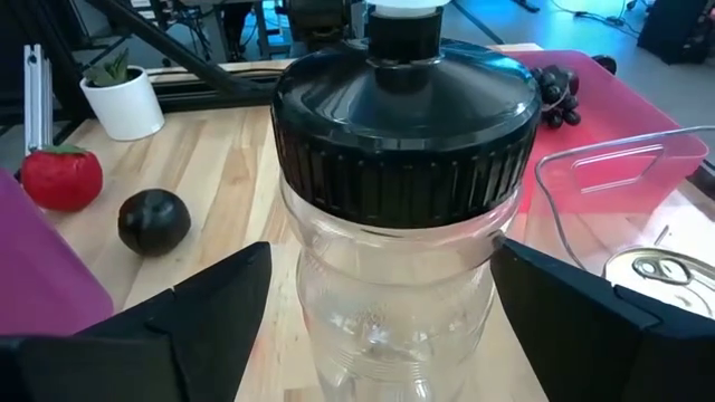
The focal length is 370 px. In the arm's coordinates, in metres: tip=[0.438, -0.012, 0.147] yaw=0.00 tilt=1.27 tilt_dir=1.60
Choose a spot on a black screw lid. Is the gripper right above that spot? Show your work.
Black screw lid: pixel (404, 112)
Where the gripper would land: (390, 259)
Offset right in the image ≈ 0.004 m
Offset up in the image ≈ -0.002 m
Image right, in the arm's axes = (cos(yaw), sin(yaw)) = (cos(0.00), sin(0.00)) = (1.000, 0.000)
Image up, in the arm's axes = (-sin(yaw), cos(yaw)) = (0.000, 1.000)
Move = offset right · image right + offset up · image up = 0.004 · (1.000, 0.000) + (-0.002) · (0.000, 1.000) = (0.004, -0.002) m
Target = tip + move = (0.438, -0.012) + (0.004, -0.002) = (0.442, -0.014) m
Distance to move = √(0.004² + (-0.002)²) = 0.004 m
Lined up (within 0.02 m)? 0.004 < 0.02, so yes
